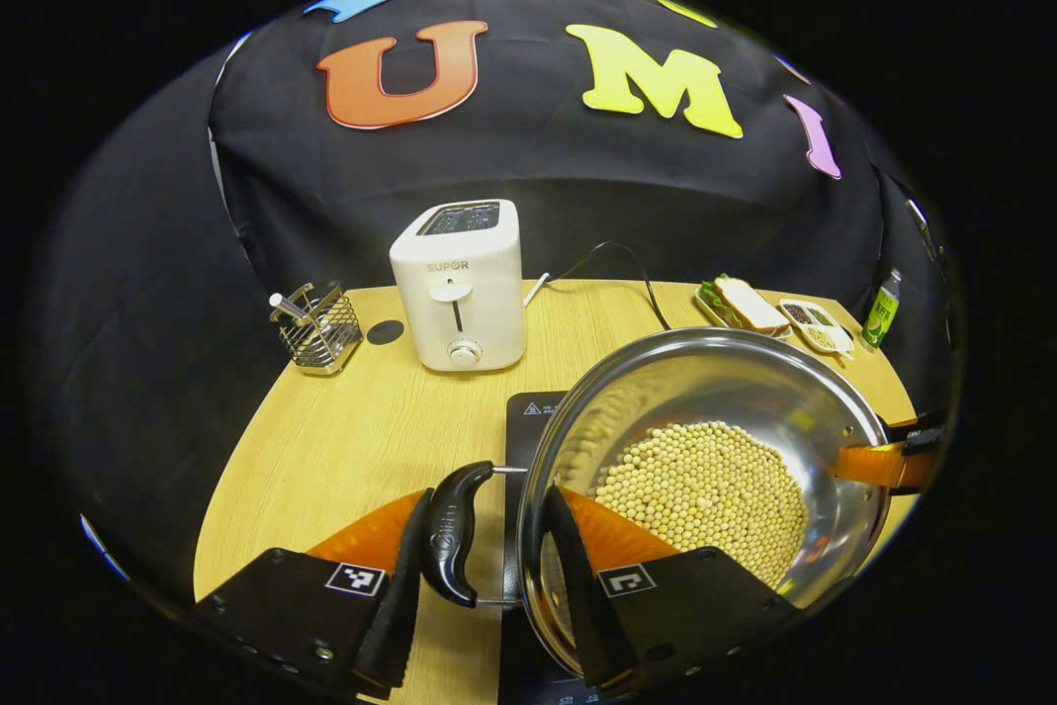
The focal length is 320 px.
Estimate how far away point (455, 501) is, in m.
0.125
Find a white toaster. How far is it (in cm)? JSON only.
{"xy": [458, 248], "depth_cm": 23.6}
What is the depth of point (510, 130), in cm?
37.0
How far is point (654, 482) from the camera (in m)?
0.178
